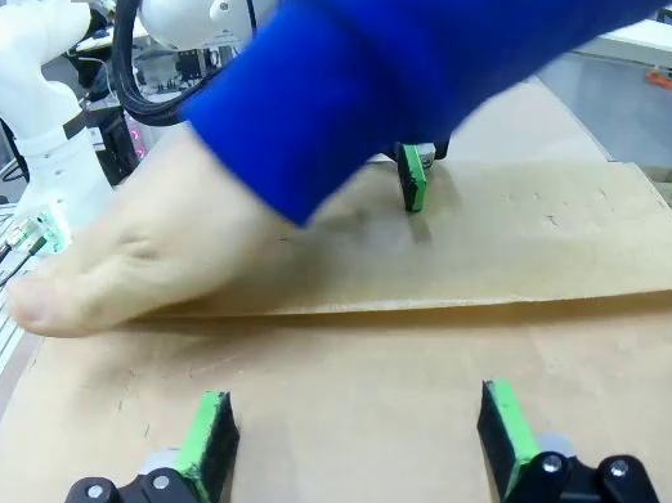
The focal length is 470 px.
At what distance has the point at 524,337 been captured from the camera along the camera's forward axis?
169mm

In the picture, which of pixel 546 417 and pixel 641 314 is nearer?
pixel 546 417

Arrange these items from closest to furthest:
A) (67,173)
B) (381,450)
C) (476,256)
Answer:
1. (381,450)
2. (476,256)
3. (67,173)

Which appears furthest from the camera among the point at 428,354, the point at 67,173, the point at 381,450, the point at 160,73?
the point at 160,73

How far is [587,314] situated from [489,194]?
100 mm

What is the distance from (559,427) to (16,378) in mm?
373

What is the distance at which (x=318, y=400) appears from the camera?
0.152 m

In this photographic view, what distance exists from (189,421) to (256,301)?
72 millimetres

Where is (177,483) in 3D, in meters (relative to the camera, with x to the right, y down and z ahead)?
(-0.037, 0.054, 0.096)

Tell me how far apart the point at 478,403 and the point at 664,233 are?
0.576ft

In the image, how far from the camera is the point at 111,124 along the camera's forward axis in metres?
1.929

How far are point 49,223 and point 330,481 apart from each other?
2.158 ft

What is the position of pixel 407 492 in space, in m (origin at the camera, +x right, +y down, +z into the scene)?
(0.021, 0.070, 0.122)

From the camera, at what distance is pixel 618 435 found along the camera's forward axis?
12.8 centimetres

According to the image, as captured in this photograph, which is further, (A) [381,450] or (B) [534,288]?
(B) [534,288]

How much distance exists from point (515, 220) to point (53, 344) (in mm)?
241

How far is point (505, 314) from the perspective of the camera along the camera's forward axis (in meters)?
0.203

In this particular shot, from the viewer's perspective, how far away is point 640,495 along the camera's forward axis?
0.250 ft

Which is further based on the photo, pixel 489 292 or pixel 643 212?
pixel 643 212

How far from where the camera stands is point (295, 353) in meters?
0.171

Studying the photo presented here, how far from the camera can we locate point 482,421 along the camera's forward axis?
0.434ft

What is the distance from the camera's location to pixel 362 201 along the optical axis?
269mm

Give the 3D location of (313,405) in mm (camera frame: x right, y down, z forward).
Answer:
(-8, 52, 150)
